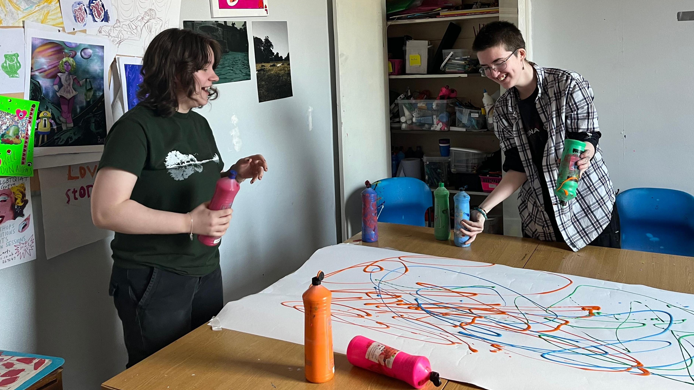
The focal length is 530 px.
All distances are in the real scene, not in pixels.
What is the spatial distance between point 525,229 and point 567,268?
1.44 ft

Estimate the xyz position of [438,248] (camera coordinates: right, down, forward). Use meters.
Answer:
(0.36, 0.21, 2.08)

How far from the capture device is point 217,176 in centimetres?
168

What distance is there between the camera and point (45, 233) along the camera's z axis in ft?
5.69

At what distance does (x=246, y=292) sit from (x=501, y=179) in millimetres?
1658

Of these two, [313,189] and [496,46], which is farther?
[313,189]

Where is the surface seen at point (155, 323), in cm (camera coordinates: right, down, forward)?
(-55, 37, 152)

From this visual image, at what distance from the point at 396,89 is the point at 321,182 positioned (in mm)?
1160

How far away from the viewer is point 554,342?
133 cm

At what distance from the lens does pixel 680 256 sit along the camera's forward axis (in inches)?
74.9

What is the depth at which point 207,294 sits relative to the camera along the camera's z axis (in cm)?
168

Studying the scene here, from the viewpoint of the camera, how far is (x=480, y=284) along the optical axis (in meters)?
1.69

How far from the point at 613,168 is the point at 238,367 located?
2732 millimetres

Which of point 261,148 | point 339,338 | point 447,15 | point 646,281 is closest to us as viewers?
point 339,338

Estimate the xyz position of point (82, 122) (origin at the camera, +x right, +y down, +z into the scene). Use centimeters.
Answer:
(-90, -25, 180)

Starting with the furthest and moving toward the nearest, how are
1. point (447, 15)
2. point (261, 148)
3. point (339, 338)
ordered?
point (447, 15) > point (261, 148) > point (339, 338)

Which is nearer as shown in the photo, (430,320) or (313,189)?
(430,320)

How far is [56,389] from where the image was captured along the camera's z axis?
56.7 inches

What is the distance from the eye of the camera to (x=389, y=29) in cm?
386

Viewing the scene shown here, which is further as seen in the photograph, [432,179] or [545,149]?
[432,179]

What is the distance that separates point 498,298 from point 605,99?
2.05m

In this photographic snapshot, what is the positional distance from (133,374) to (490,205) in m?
1.44

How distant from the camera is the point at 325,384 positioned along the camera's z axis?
3.91 ft
